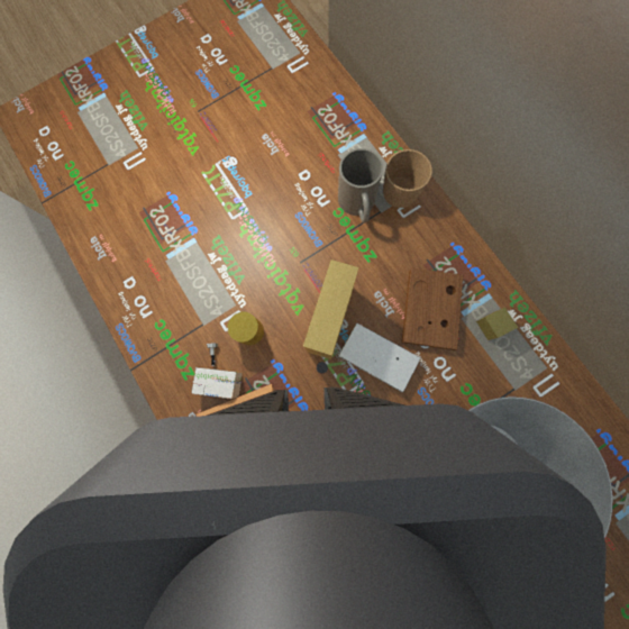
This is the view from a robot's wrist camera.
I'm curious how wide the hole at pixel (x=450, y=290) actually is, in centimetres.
2

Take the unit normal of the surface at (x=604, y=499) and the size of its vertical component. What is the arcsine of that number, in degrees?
18

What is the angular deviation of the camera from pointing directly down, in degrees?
11

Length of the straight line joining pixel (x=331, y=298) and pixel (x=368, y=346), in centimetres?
13

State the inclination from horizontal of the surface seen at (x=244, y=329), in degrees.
0

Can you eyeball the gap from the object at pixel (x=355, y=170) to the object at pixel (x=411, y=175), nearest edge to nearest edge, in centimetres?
1

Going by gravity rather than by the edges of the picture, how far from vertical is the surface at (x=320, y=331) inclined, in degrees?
90

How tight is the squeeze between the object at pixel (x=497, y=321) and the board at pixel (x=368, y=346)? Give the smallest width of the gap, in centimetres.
12

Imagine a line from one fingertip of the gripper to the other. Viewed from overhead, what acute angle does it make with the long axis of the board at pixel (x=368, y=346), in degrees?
32

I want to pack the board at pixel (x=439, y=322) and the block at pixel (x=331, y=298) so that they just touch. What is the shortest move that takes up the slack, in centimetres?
10

